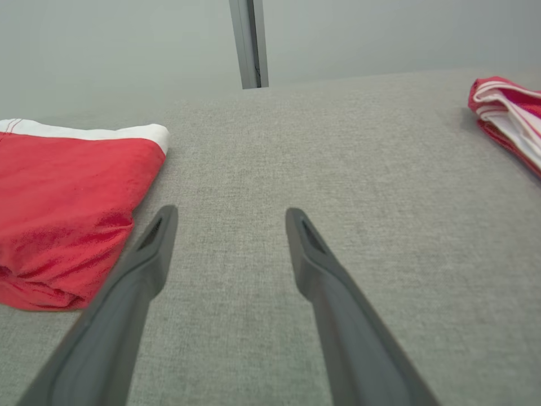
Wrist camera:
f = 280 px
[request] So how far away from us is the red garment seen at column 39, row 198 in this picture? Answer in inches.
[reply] about 6.0in
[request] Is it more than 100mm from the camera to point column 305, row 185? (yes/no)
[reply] yes
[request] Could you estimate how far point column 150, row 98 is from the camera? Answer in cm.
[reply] about 67.0cm
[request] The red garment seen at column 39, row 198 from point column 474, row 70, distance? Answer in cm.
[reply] about 45.4cm
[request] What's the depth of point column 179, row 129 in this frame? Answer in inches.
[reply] about 11.1in
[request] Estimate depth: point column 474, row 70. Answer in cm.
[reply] about 34.6cm
